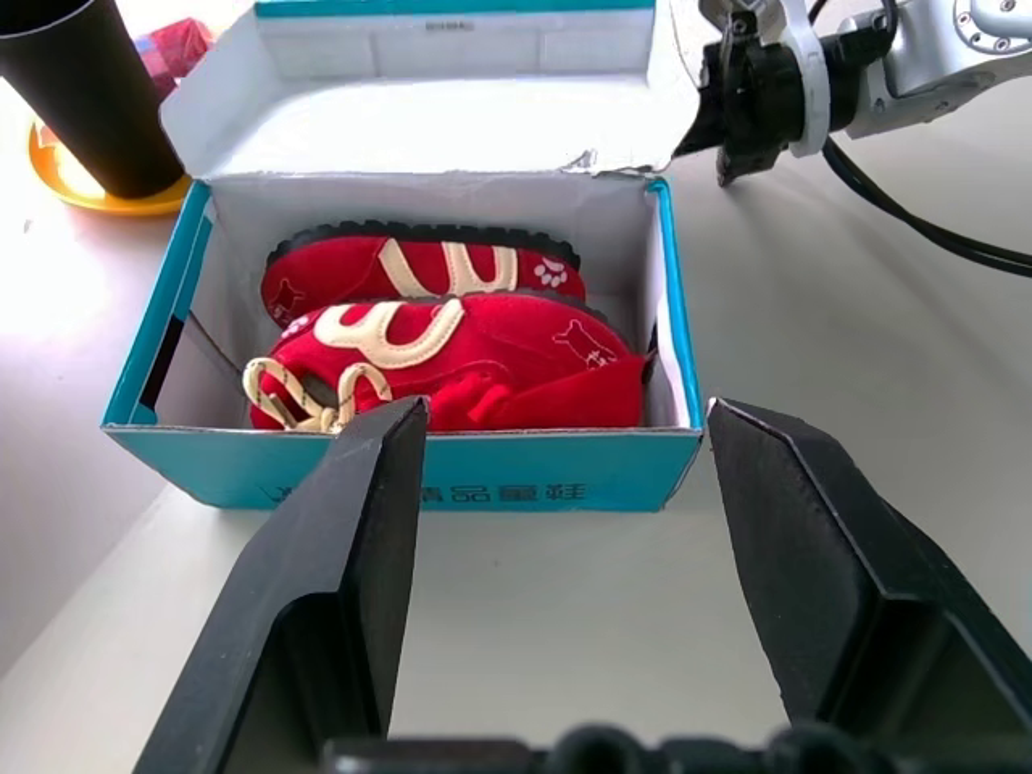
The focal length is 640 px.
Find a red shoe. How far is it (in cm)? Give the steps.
Pixel: (349, 262)
Opposite edges: (263, 279), (573, 252)
Size in the image = √((573 - 263)² + (279 - 252)²) = 311 px
Real size ≈ 14.2 cm
Distance = focal length · real size / size in the image = 640 · 14.2 / 311 = 29.2 cm
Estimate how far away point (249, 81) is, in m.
0.328
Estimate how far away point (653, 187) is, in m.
0.269
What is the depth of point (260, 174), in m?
0.281
